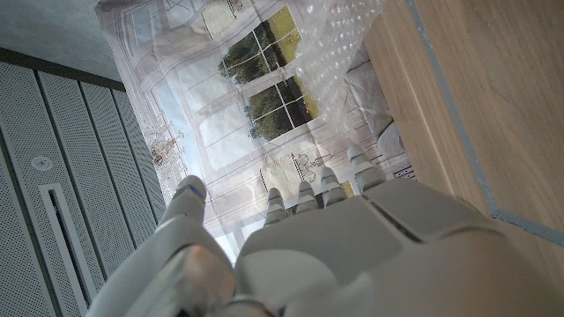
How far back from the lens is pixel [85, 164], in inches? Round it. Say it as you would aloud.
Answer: forty-five inches
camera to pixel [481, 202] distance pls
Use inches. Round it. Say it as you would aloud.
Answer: twelve inches
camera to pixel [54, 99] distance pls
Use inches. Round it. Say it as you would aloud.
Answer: forty-five inches
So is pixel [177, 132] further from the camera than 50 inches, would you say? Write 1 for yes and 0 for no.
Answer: 0
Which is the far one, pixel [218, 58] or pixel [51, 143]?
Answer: pixel [51, 143]
